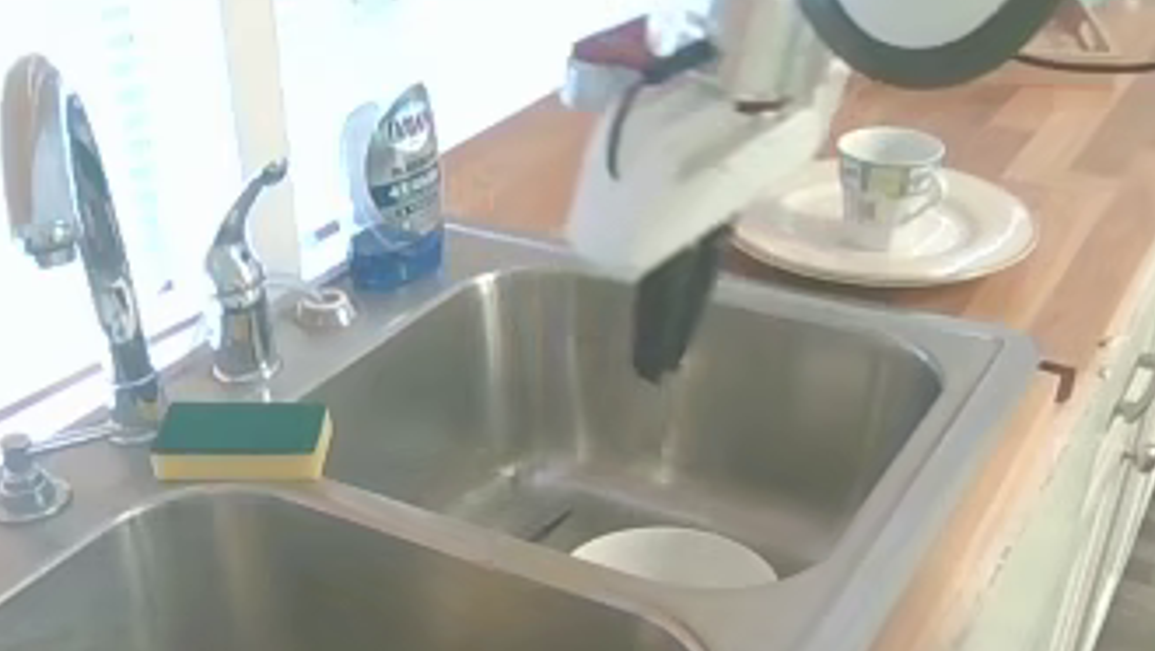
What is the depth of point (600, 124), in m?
0.61
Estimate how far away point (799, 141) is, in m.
0.72
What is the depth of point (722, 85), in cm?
62.3
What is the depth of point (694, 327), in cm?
75.1
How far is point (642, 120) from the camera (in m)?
0.60
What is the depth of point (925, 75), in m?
0.52
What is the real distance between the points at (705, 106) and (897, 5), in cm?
13.3
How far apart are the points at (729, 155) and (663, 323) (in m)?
0.10
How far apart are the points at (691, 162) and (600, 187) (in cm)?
4.9
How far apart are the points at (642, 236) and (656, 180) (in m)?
0.03
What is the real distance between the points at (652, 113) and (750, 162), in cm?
10.6
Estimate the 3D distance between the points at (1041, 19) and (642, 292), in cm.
26.8
